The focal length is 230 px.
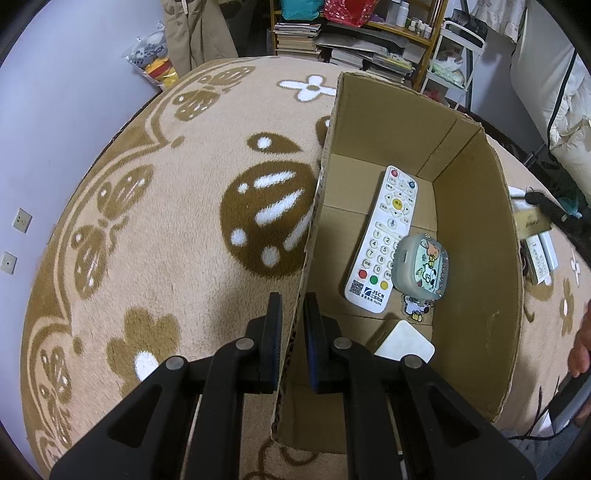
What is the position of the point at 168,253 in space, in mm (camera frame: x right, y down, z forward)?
(-125, 12, 206)

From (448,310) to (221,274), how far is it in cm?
21.2

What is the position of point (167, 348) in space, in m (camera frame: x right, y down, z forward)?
(-0.117, 0.100, 0.174)

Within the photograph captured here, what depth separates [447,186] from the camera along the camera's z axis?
200 mm

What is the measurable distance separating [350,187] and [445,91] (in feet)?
3.73

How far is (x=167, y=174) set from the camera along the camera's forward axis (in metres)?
0.24

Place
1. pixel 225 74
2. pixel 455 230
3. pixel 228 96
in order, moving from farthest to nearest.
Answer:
pixel 225 74, pixel 228 96, pixel 455 230

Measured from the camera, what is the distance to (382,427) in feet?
0.14

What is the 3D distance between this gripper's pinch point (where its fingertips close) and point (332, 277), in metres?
0.08

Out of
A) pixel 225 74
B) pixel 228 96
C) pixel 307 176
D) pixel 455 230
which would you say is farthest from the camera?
pixel 225 74

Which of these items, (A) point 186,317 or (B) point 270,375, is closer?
(B) point 270,375

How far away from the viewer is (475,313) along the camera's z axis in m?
0.13

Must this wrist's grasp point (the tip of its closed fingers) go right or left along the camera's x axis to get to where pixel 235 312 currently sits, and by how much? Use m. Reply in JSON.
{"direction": "left", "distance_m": 0.049}

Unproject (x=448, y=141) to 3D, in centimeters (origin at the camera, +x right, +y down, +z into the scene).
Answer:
(15.4, -9.8, 17.0)

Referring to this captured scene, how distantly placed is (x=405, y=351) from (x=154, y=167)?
1.132 ft

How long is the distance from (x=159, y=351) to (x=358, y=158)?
0.29 m

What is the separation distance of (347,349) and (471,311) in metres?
0.14

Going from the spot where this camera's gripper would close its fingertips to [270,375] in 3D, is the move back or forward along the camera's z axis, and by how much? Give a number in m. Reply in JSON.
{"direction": "back", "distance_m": 0.064}

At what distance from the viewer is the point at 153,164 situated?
0.832 feet

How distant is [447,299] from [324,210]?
149 millimetres

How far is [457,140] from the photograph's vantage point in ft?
0.54

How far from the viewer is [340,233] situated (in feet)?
0.69

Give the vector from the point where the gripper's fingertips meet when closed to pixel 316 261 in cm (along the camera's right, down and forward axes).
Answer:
(2.1, -1.6, 7.2)

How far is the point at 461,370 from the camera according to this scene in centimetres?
12.0

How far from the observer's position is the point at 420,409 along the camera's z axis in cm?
4.4

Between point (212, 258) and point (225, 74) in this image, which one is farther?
point (225, 74)
